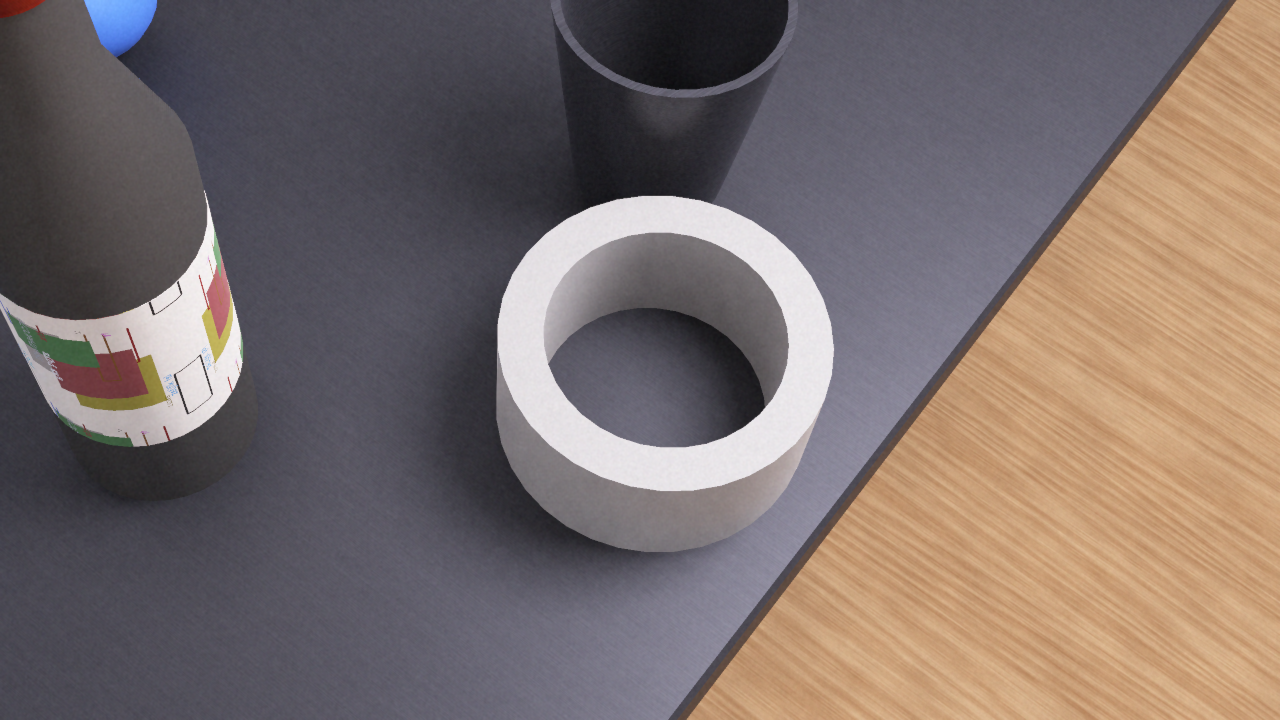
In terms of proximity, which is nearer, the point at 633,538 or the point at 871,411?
the point at 633,538

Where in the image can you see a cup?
(661, 123)

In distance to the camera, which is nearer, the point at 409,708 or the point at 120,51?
the point at 409,708

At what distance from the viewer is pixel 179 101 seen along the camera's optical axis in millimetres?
597

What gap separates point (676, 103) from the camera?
0.506 metres

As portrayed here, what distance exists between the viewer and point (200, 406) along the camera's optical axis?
48.6cm

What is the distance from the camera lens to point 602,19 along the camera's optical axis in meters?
0.566

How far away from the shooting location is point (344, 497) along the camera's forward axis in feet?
1.740

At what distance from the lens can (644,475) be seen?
490 millimetres

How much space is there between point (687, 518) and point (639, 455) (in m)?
0.029

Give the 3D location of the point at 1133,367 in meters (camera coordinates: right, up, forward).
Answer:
(0.415, -0.006, 1.400)

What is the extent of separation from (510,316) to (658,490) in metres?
0.073

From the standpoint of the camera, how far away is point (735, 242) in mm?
531

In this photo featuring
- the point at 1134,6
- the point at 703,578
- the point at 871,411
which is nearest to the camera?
the point at 703,578

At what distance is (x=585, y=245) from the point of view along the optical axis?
0.526 m

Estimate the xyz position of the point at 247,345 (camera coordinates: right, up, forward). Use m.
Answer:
(-0.130, 0.005, 0.553)

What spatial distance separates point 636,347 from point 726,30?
0.112 metres

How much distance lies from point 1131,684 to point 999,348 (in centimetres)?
29.7
